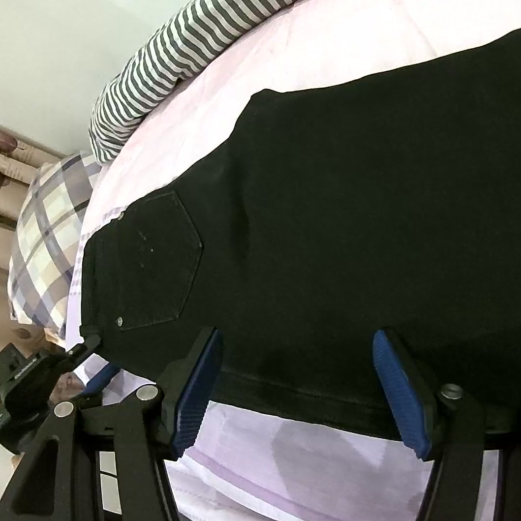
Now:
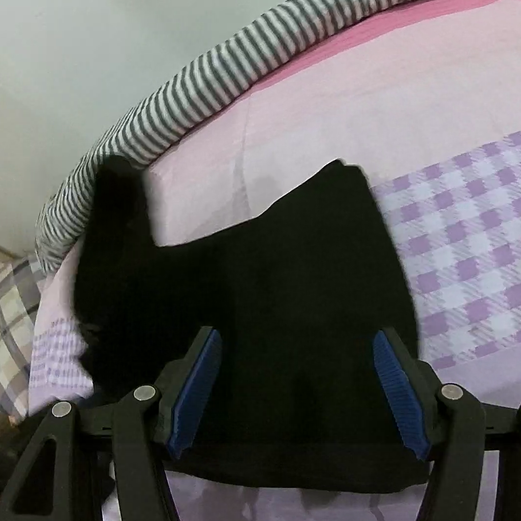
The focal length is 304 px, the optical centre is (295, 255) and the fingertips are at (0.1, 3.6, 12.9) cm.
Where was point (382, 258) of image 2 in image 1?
out of view
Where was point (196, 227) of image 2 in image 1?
[341, 72]
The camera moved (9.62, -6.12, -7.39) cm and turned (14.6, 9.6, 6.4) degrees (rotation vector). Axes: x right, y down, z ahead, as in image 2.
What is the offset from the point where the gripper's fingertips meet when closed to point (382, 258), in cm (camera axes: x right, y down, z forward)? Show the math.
In image 1: out of view, so can't triangulate
Estimated depth ≈ 18.5 cm
Right of the camera ≈ 5.5 cm
Down from the camera ≈ 0.2 cm
From the fingertips = (right, down, depth) - fingertips = (5.5, 0.2, 18.5) - (0.1, 3.6, 12.9) = (5.4, -3.4, 5.6) cm
If I closed now, would that point be between the fingertips? no
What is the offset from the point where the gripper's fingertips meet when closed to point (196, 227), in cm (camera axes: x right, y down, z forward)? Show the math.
In image 1: (341, 72)
Lens distortion: too large to triangulate
Estimated depth ≈ 32.0 cm
Right of the camera ≈ -10.9 cm
Down from the camera ≈ -3.1 cm
From the fingertips = (right, down, depth) - fingertips = (-10.9, -3.1, 32.0) - (0.1, 3.6, 12.9) = (-11.0, -6.7, 19.1) cm
If I closed now, would that point be between the fingertips? no
